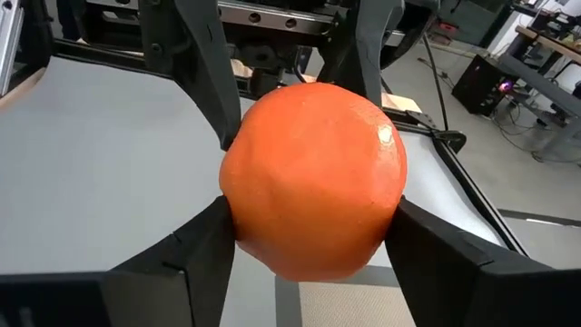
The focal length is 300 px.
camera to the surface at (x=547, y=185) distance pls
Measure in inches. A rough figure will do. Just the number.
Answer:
91
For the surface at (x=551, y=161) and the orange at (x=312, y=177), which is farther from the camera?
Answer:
surface at (x=551, y=161)
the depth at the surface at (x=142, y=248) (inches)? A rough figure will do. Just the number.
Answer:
11
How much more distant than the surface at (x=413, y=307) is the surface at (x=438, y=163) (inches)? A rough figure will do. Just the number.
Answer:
18
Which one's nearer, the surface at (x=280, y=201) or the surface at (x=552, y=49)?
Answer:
surface at (x=280, y=201)
